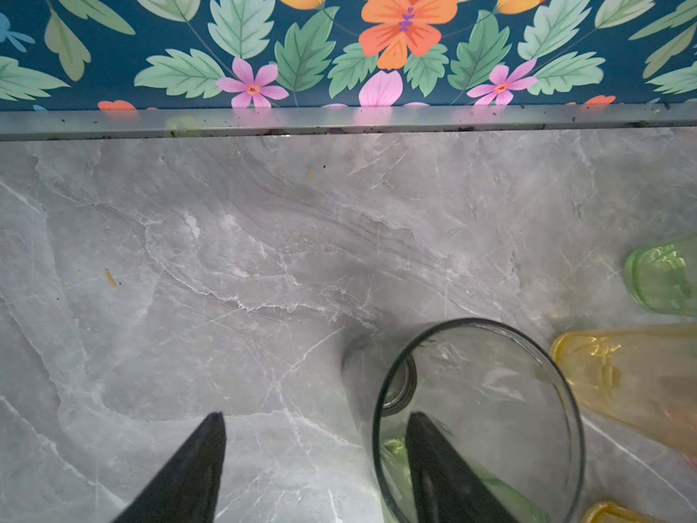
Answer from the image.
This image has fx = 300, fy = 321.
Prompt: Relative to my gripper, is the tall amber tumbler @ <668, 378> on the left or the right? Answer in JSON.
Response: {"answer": "right"}

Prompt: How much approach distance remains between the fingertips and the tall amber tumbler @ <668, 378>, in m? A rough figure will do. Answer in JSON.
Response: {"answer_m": 0.06}

